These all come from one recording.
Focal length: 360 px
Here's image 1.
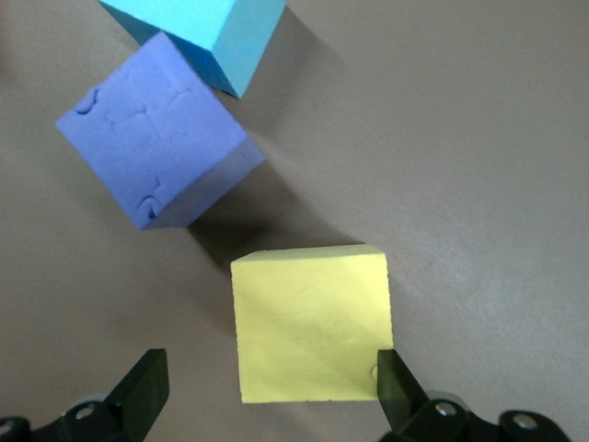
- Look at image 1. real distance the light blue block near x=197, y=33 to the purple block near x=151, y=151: 5.3 cm
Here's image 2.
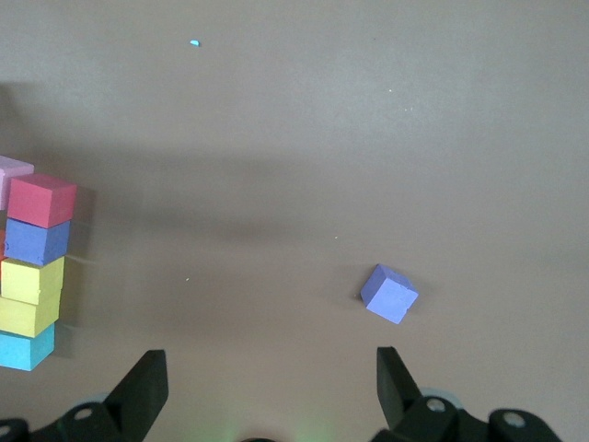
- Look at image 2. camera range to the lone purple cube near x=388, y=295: 53.6 cm
